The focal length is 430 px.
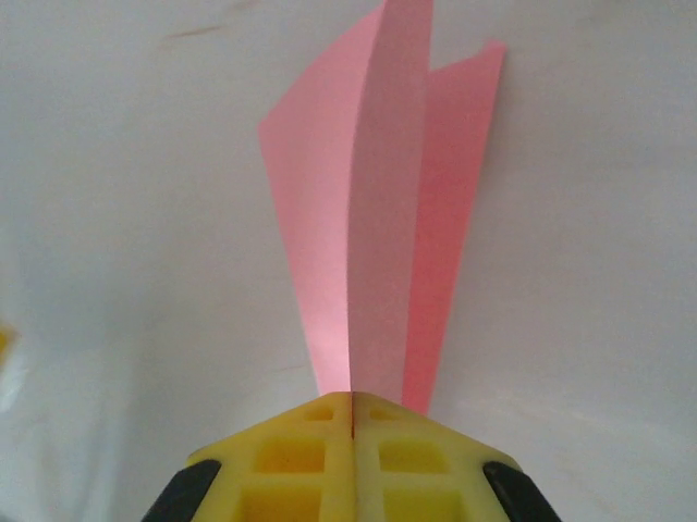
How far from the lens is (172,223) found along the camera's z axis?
22.8cm

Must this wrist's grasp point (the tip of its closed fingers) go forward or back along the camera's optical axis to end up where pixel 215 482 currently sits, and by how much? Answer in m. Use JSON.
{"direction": "back", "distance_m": 0.035}

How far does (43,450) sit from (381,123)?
0.407 m

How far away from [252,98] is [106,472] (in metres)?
0.307

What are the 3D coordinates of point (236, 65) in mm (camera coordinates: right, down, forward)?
(-48, -86, 187)

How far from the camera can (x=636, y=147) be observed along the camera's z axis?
12.8 centimetres

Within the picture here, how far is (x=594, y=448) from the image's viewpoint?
15.3 centimetres

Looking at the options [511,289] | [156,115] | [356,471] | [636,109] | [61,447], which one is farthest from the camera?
[61,447]

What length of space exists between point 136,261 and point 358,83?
169 mm

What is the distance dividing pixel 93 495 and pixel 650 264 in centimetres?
41.2

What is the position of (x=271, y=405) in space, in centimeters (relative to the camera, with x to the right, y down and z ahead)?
(-3.9, 7.6, 22.4)

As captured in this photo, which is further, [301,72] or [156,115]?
[156,115]

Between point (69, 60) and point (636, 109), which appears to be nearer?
point (636, 109)

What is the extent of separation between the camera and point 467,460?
64mm

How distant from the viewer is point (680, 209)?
126 mm

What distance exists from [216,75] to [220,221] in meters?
0.067

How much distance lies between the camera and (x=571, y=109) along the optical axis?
0.133m

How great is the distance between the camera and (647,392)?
14.1 cm

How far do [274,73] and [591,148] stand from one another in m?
0.124

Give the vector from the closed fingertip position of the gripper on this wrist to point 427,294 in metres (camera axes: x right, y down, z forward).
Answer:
(0.030, -0.021, 0.074)

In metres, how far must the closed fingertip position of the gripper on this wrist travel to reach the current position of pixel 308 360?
0.113

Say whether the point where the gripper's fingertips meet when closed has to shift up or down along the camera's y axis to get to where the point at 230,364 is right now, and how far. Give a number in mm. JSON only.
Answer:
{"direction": "down", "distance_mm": 23}

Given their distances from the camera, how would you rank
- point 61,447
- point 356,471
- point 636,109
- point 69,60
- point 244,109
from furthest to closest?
point 61,447 → point 69,60 → point 244,109 → point 636,109 → point 356,471

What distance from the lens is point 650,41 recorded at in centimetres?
12.1

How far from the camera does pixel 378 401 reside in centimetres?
8.5

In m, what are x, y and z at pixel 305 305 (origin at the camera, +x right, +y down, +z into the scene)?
(-0.019, 0.020, 0.196)
